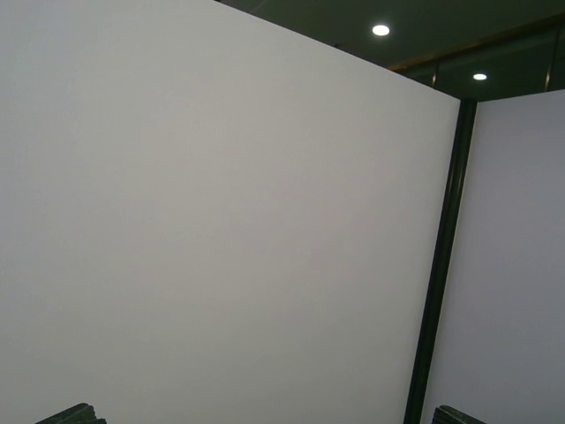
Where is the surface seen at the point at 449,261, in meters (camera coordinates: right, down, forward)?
(0.425, 0.127, 0.995)

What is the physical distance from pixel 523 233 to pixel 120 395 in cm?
87.2

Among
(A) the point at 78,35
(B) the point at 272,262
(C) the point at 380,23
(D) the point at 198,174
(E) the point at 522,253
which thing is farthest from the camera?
(C) the point at 380,23

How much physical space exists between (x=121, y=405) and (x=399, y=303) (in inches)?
25.90

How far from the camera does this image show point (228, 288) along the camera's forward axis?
73.2cm

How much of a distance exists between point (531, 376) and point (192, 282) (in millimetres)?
713

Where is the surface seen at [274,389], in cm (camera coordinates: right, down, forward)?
(-1.7, 37.7, 80.7)

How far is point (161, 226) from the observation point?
660 mm

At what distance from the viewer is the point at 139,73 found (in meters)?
0.618

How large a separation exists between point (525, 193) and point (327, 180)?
43.6cm

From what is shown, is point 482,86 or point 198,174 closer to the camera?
point 198,174

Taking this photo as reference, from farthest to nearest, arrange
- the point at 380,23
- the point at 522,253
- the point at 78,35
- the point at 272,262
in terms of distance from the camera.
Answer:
the point at 380,23, the point at 522,253, the point at 272,262, the point at 78,35

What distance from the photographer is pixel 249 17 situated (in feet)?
2.294

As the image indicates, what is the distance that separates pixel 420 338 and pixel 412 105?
587 mm

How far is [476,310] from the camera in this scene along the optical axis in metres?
0.919

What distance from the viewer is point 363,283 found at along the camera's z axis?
2.940ft

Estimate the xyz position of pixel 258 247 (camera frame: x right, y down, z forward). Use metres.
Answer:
(-0.049, 0.070, 0.755)

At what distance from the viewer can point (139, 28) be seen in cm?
61.0

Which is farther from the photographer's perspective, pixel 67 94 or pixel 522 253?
pixel 522 253

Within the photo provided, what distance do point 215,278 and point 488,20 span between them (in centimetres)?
286.3

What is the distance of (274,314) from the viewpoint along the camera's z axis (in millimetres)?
788

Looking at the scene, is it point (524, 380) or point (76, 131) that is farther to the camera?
point (524, 380)

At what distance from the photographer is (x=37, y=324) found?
580mm
